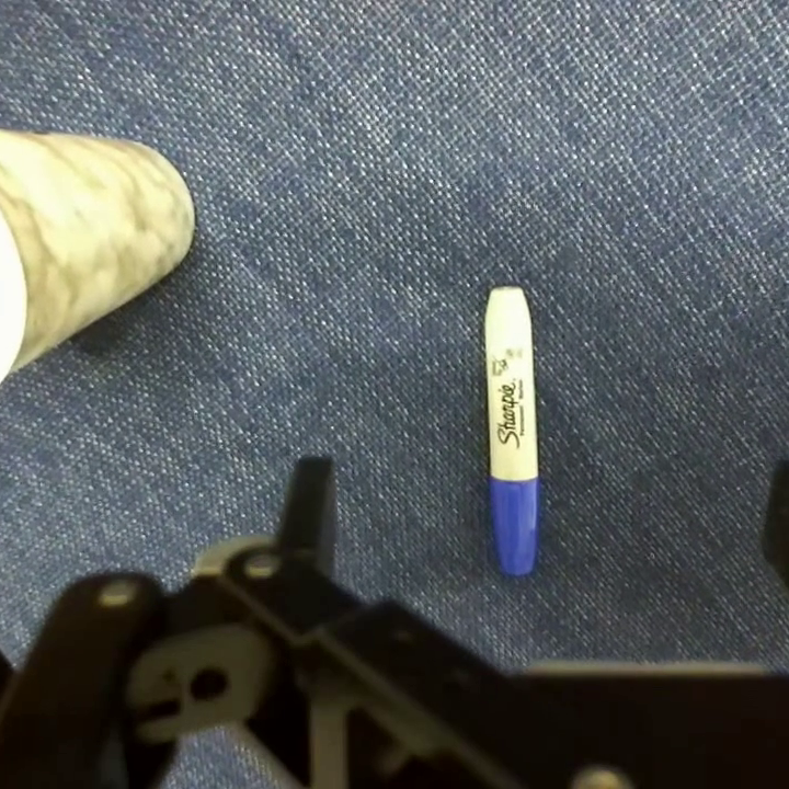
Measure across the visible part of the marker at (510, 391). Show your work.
Physical span ≈ 13.6 cm
Opposite edges: (507, 287), (516, 574)
Span in pixels = √((516 - 507)² + (574 - 287)²) = 287 px
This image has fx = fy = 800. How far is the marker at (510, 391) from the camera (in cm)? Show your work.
Depth = focal length × physical span / span in pixels = 800 × 13.6 / 287 = 37.9 cm
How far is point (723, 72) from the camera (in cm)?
30.6
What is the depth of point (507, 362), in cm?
34.7
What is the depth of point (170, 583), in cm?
43.5
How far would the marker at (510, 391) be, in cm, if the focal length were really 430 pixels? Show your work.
Depth = focal length × physical span / span in pixels = 430 × 13.6 / 287 = 20.4 cm
